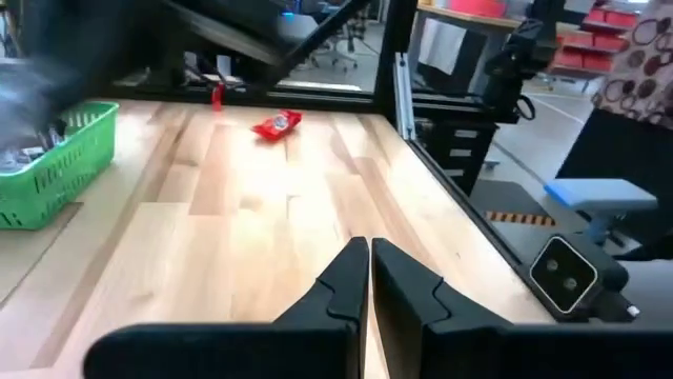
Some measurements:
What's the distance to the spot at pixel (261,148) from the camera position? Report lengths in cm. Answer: 42.9
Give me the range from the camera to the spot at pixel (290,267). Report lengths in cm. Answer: 26.0
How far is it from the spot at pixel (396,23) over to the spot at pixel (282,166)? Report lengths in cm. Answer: 31.6
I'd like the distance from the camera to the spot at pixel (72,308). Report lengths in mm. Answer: 205
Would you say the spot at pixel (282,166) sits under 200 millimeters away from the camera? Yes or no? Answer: No.
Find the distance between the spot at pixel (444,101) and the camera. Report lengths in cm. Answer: 66.2
